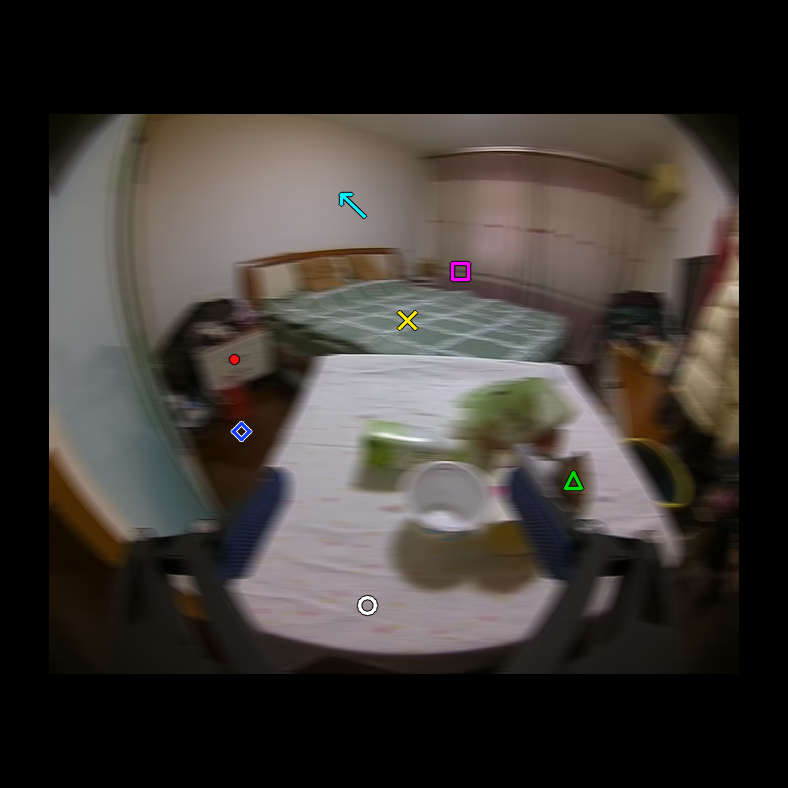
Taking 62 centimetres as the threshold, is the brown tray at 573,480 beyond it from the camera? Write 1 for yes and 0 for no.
0
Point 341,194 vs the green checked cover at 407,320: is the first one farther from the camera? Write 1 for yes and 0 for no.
1
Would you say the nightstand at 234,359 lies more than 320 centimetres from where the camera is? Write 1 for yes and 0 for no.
0
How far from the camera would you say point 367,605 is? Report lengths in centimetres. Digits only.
19
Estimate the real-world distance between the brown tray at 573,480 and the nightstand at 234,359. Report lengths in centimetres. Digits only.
200
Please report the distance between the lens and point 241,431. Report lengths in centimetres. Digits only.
153
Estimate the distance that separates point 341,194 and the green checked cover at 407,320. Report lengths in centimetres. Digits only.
185
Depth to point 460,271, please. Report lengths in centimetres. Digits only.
311
